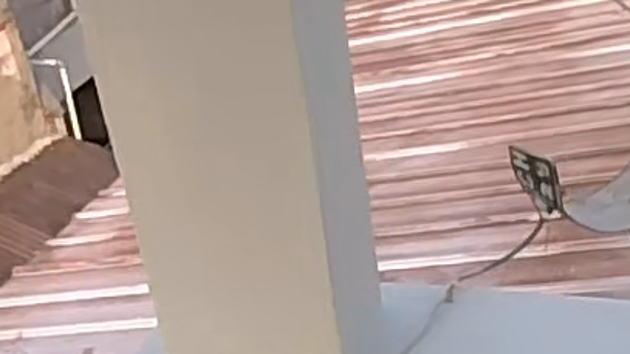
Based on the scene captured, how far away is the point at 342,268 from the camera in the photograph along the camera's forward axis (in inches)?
33.76

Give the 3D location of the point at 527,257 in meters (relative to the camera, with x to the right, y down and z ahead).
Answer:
(0.674, 0.256, 2.854)

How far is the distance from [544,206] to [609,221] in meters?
0.11

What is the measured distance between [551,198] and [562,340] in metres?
0.19

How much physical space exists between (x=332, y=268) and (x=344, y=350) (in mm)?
88

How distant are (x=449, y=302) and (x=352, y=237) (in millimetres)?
169

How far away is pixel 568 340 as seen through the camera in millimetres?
894

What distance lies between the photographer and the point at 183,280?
35.69 inches

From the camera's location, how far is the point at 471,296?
984 millimetres

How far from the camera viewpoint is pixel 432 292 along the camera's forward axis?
964mm

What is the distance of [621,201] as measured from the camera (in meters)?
1.10

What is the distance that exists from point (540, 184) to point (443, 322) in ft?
0.72

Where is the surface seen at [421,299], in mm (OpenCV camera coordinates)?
(114, 130, 960)

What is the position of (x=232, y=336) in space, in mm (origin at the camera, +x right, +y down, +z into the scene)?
(-81, 158, 907)

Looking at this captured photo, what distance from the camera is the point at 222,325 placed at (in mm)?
908

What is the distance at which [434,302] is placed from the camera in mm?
959

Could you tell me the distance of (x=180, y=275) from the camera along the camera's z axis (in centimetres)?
90.7

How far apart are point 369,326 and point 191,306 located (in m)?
0.18
